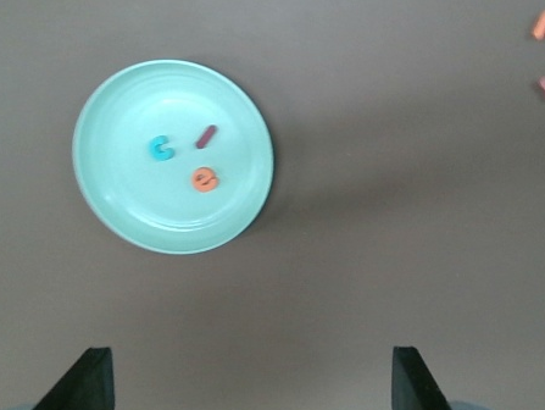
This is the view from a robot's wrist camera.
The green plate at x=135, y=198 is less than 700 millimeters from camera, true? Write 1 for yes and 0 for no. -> 1
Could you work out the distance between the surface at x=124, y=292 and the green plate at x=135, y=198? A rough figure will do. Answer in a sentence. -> Measured point to point, the surface at x=124, y=292 and the green plate at x=135, y=198 are 116 millimeters apart.
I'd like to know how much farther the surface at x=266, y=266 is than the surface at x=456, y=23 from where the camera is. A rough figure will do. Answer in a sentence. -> The extra depth of the surface at x=266, y=266 over the surface at x=456, y=23 is 85 millimeters.
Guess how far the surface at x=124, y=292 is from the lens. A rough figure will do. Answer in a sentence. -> Measured from the camera, the surface at x=124, y=292 is 544 millimeters away.
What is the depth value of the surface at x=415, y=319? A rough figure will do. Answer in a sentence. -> From the lens, the surface at x=415, y=319 is about 543 millimeters away.
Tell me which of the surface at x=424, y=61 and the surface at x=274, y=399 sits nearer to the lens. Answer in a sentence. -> Comparing the surface at x=424, y=61 and the surface at x=274, y=399, the smaller distance from the camera belongs to the surface at x=424, y=61.
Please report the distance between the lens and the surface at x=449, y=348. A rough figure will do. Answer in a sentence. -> The range from the camera to the surface at x=449, y=348 is 554 millimeters.
